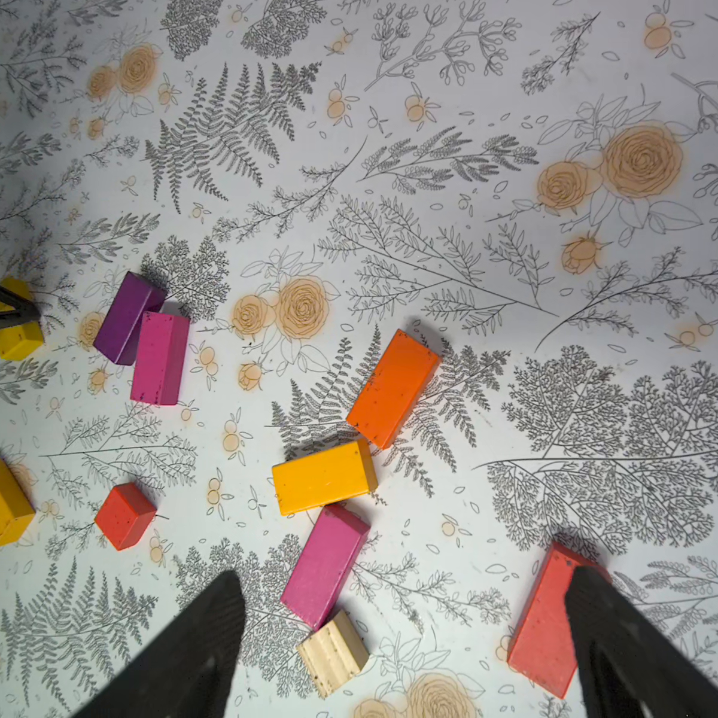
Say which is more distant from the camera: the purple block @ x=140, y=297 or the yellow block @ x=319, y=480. the purple block
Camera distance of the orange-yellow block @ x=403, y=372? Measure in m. 0.232 m
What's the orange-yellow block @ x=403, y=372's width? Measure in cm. 2.9 cm
